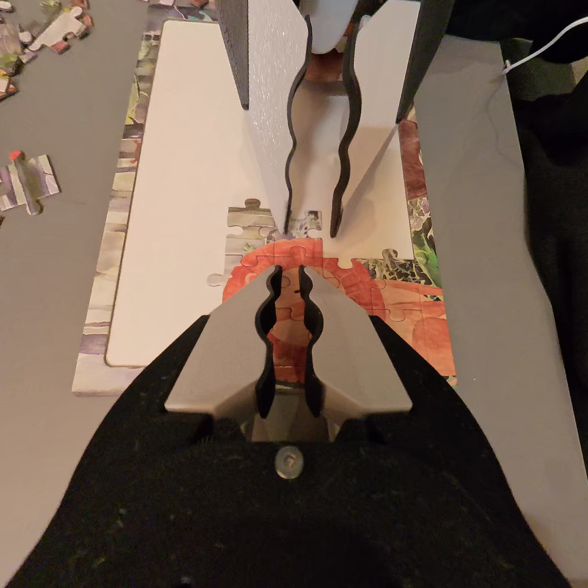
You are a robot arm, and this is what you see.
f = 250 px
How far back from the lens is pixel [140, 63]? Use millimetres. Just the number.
187
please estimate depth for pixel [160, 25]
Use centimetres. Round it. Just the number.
20
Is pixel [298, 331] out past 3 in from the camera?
yes
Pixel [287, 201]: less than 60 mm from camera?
no
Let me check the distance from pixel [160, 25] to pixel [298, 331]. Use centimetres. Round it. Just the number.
27
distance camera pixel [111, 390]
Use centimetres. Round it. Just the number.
13
